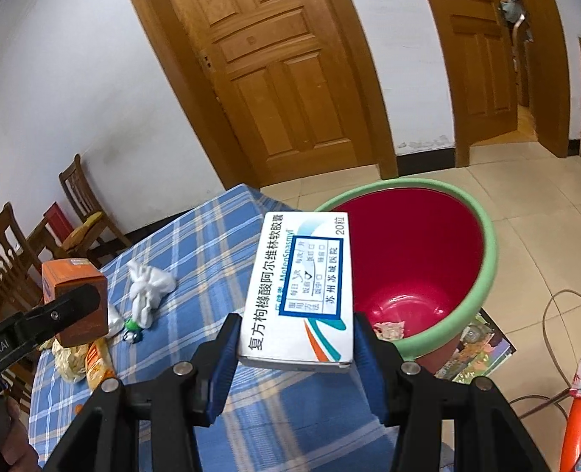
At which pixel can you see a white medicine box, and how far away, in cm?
[301,289], 11.7 cm

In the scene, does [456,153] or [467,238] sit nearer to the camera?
[467,238]

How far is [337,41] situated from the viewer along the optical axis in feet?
3.52

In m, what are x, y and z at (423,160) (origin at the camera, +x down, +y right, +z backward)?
(-0.419, 0.708, -1.232)

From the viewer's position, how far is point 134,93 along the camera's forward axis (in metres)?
1.13

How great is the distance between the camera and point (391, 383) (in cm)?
6.6

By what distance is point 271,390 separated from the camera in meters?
0.17

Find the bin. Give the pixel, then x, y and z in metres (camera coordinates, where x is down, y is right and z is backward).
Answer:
(487, 264), at (0.022, 0.176, -0.182)

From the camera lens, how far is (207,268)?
0.32 m

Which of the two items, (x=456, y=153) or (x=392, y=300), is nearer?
(x=392, y=300)

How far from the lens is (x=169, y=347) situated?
9.24 inches

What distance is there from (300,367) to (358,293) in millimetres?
375

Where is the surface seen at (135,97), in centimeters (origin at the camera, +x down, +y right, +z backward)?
(-81.2, -88.6, -114.6)

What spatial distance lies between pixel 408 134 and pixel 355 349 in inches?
52.68

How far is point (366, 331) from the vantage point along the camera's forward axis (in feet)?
0.31

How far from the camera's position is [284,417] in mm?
150

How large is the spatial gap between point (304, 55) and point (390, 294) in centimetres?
130.1

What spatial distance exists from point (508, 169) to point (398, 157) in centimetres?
68.5
